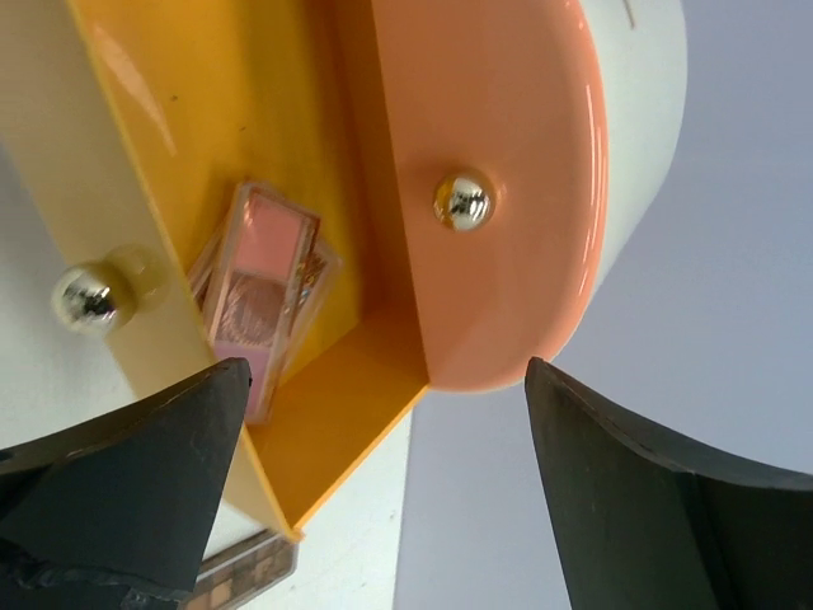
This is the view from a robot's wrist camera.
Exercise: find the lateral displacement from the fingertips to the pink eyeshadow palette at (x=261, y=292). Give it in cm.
6.0 left
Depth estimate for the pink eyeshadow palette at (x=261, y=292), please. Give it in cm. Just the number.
22.4
